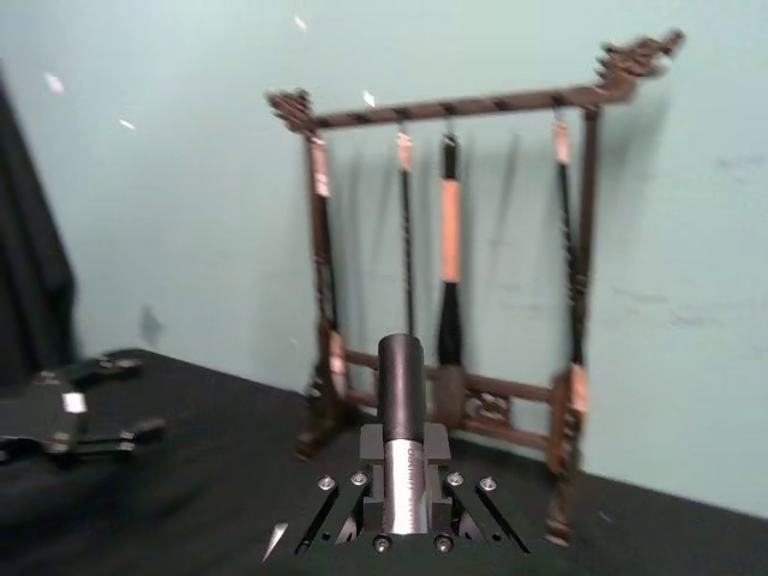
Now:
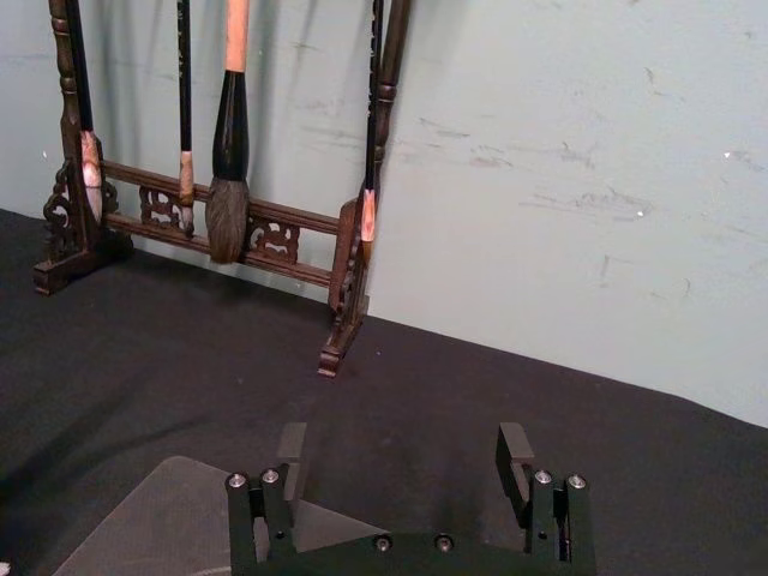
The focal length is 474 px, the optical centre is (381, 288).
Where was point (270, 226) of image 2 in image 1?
[484, 396]
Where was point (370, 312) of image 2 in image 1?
[585, 468]
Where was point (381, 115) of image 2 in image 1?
[579, 300]
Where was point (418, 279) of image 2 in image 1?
[633, 436]
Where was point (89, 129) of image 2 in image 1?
[335, 328]
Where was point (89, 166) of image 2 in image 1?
[335, 357]
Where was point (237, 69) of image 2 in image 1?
[452, 279]
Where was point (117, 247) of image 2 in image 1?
[351, 415]
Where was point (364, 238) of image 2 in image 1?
[577, 407]
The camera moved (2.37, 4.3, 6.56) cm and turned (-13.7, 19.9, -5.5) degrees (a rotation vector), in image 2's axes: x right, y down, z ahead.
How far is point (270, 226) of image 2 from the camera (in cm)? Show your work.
Same point in image 1: (484, 396)
Lens distortion: small
Corrected for the turn = (484, 396) rotated by (13.7, -19.9, 5.5) degrees = (311, 281)
Disparity in y = 281 - 226 = 55 px
Pixels from centre = 281 - 288 = -7 px
Depth = (focal length * move down - pixels from centre * move ahead) / disparity = (474 * 4.3 - (-7) * 6.56) / 55 = (2038.2 - (-45.92)) / 55 = 2084.12 / 55 = 37.9 cm
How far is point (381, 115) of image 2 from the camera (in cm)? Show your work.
Same point in image 1: (579, 300)
Lens distortion: small
Corrected for the turn = (579, 300) rotated by (13.7, -19.9, 5.5) degrees = (409, 198)
Disparity in y = 198 - 115 = 83 px
Pixels from centre = 198 - 288 = -90 px
Depth = (focal length * move down - pixels from centre * move ahead) / disparity = (474 * 4.3 - (-90) * 6.56) / 83 = (2038.2 - (-590.4)) / 83 = 2628.6 / 83 = 31.7 cm
